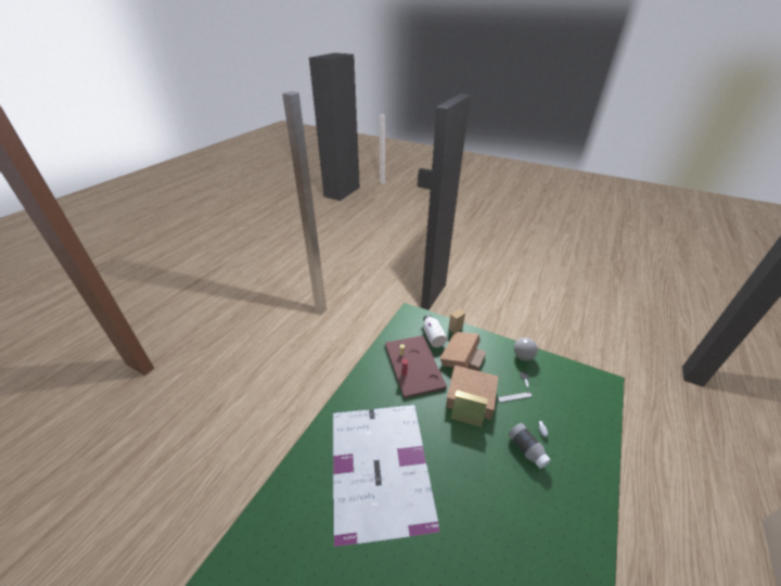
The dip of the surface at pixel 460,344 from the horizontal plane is 20°.
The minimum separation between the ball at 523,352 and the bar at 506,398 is 100 mm.
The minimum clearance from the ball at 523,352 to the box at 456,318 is 168 mm.
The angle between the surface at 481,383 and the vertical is 90°.
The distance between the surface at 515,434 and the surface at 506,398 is 129 mm.
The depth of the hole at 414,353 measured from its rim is 4 mm.
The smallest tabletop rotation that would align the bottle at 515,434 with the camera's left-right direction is 62°.
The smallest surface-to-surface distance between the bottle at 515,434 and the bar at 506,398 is 89 mm.
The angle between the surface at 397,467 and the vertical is 90°.
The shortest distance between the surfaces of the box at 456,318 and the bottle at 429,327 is 33 mm.
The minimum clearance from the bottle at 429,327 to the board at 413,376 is 11 mm.
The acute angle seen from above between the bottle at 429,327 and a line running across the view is 75°.
